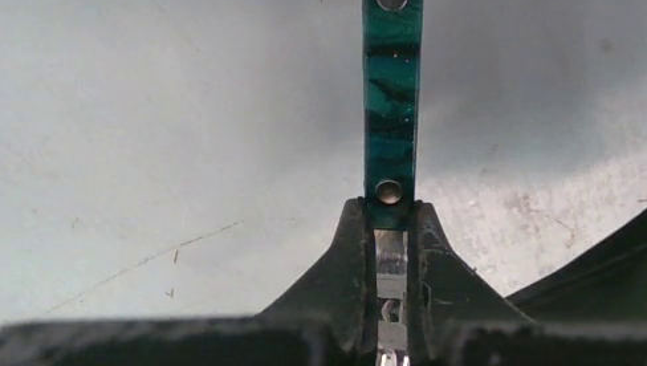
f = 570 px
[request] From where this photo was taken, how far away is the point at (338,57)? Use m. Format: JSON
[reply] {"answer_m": 0.189}
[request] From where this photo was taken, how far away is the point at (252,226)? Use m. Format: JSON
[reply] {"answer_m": 0.226}
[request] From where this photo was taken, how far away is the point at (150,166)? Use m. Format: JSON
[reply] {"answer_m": 0.210}
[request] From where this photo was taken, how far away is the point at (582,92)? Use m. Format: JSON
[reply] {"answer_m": 0.198}
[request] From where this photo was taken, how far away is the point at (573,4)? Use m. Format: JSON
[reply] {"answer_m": 0.180}
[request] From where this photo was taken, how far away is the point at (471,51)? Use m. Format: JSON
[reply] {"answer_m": 0.189}
